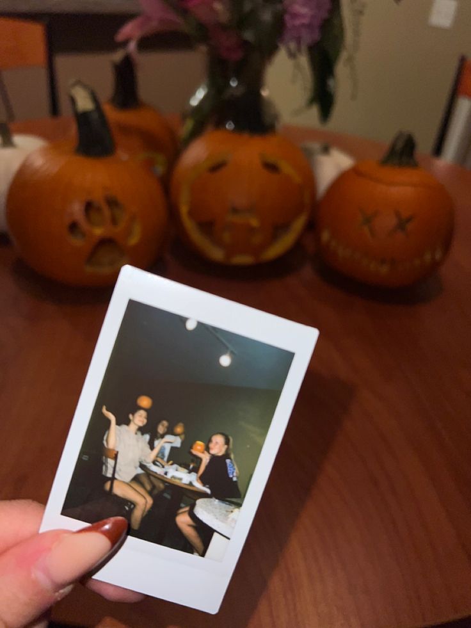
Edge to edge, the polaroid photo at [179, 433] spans 6 centimetres.
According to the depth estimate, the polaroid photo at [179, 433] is 20 centimetres from the camera.
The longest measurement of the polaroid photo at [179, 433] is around 8 centimetres.
